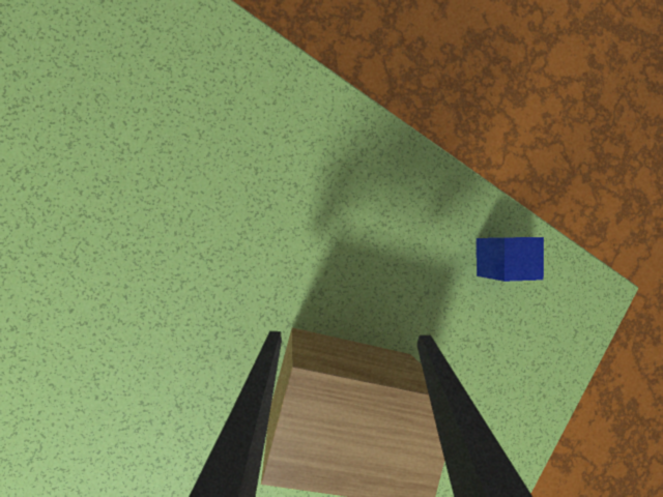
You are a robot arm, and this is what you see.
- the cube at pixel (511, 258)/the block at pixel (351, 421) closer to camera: the block
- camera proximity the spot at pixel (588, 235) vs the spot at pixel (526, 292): the spot at pixel (526, 292)
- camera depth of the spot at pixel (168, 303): 17 centimetres
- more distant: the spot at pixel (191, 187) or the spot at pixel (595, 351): the spot at pixel (595, 351)
